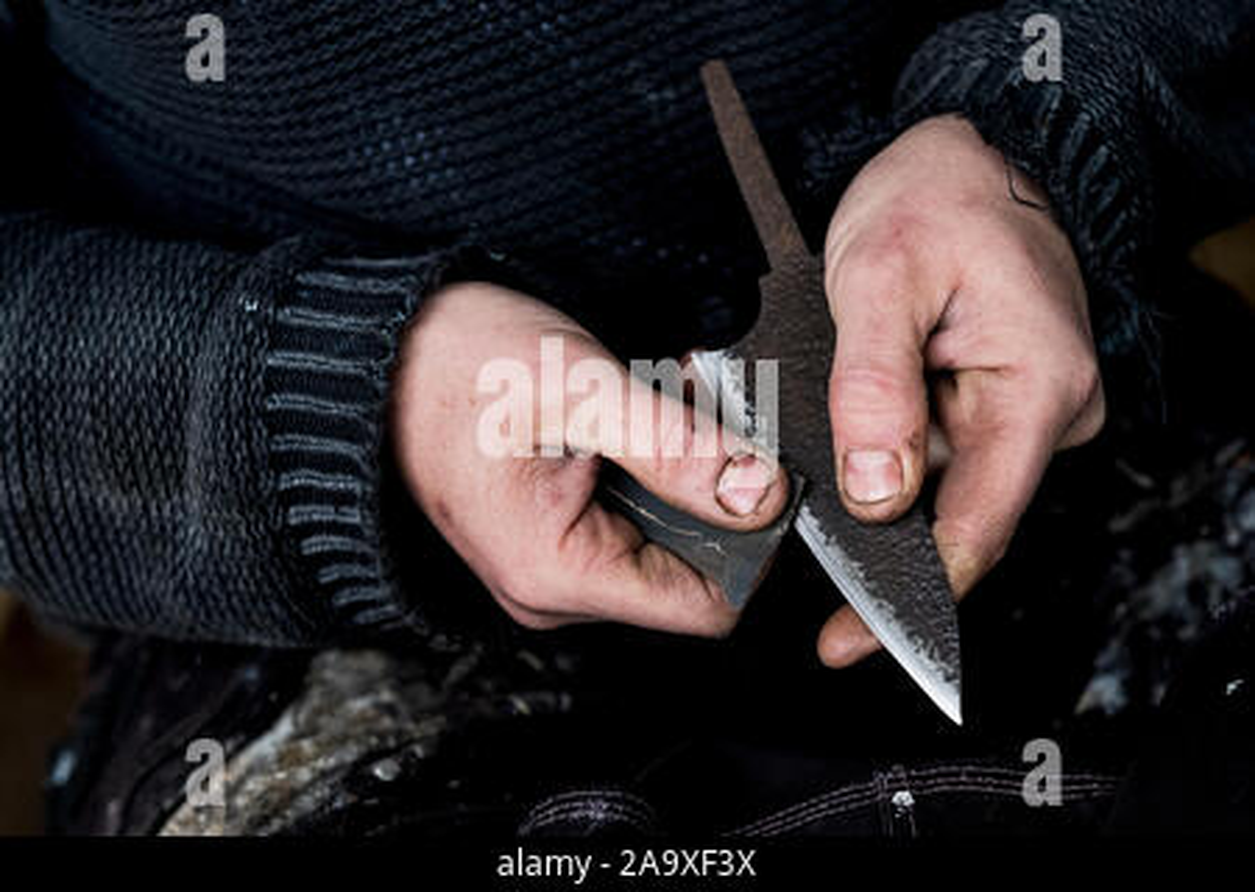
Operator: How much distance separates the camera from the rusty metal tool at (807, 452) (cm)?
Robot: 49.5 centimeters
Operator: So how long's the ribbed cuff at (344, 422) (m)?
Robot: 0.104 meters
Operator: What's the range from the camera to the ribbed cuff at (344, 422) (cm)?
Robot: 52.2 centimeters
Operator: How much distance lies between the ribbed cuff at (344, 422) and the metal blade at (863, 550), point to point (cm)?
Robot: 14.8 centimeters
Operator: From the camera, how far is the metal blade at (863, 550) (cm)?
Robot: 48.7 centimeters
